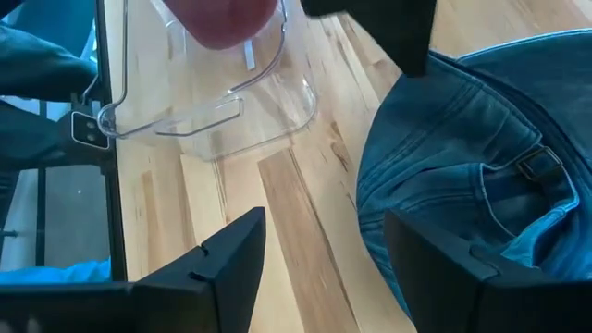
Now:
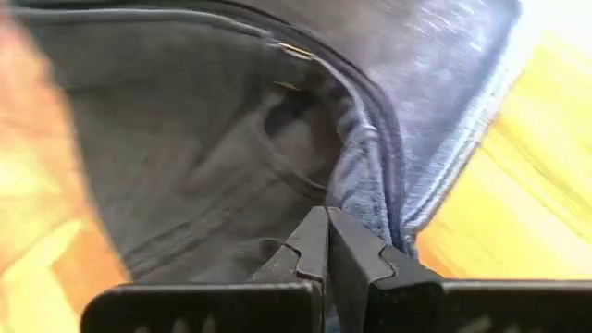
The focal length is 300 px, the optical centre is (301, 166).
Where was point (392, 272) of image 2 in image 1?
on the gripper
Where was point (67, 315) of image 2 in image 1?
[262, 195]
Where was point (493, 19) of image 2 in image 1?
out of view
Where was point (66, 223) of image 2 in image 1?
[276, 141]
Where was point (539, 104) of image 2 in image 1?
out of view
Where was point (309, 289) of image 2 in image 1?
on the gripper
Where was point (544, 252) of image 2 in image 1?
out of view
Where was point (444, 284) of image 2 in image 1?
on the gripper
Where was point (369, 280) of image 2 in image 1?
on the gripper
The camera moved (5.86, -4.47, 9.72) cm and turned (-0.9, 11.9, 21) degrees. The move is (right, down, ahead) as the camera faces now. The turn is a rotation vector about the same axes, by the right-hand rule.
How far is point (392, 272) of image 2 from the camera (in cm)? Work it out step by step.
Same point in image 1: it moves with the camera, so can't triangulate
Estimated depth: about 6.1 cm
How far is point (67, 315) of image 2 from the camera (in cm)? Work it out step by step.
Same point in image 1: (262, 195)
Lens distortion: small
With the camera's turn undone = (262, 195) rotated by (0.9, -11.9, -21) degrees = (211, 216)
Shift in x = 211 - 67 = 144 px
Pixels from centre = 211 - 301 = -90 px
Depth = (focal length * move right - pixels from centre * move ahead) / shift = (300 * 5.86 - (-90) * 9.72) / 144 = (1758 - (-874.8)) / 144 = 2632.8 / 144 = 18.3 cm
